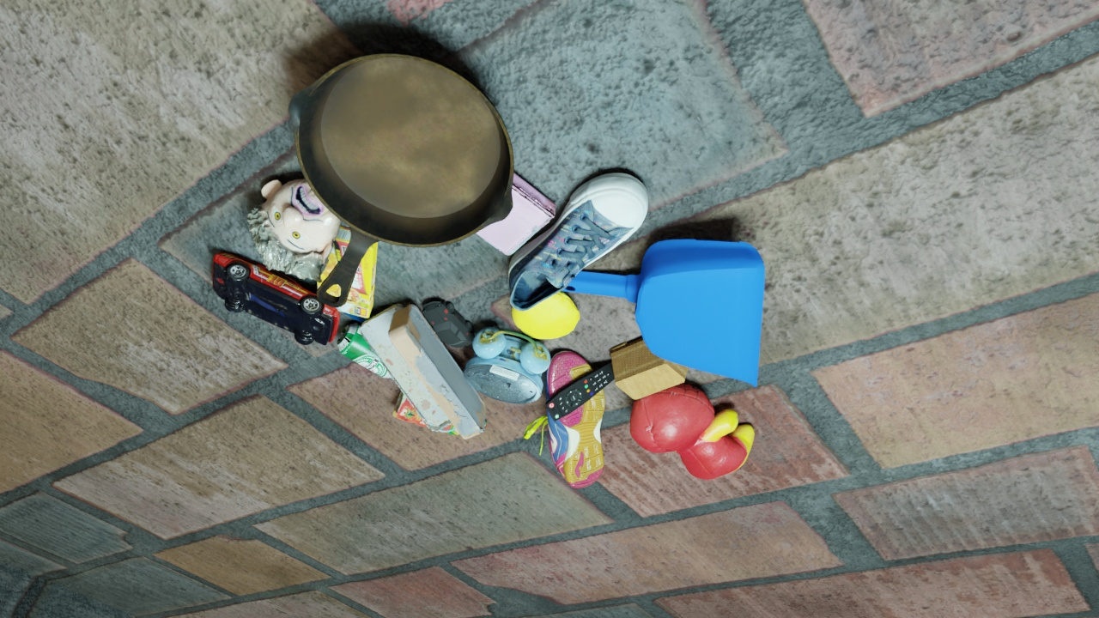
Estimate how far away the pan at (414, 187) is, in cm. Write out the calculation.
Opposite edges: (342, 63), (342, 303)
Physical span ≈ 26.6 cm
Span in pixels = 303 - 63 = 240 px
Focal length ≈ 790 px
Distance = focal length · physical span / span in pixels = 790 · 26.6 / 240 = 87.6 cm
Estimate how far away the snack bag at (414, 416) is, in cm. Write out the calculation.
Opposite edges: (398, 397), (457, 434)
Physical span ≈ 11.5 cm
Span in pixels = √((457 - 398)² + (434 - 397)²) = 70 px
Distance = focal length · physical span / span in pixels = 790 · 11.5 / 70 = 129.8 cm
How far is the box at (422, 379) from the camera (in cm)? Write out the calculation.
Opposite edges: (384, 309), (472, 437)
Physical span ≈ 22.4 cm
Span in pixels = √((472 - 384)² + (437 - 309)²) = 155 px
Distance = focal length · physical span / span in pixels = 790 · 22.4 / 155 = 114.2 cm
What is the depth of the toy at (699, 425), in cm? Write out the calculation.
Opposite edges: (633, 401), (745, 462)
Physical span ≈ 19.2 cm
Span in pixels = √((745 - 633)² + (462 - 401)²) = 128 px
Distance = focal length · physical span / span in pixels = 790 · 19.2 / 128 = 118.5 cm
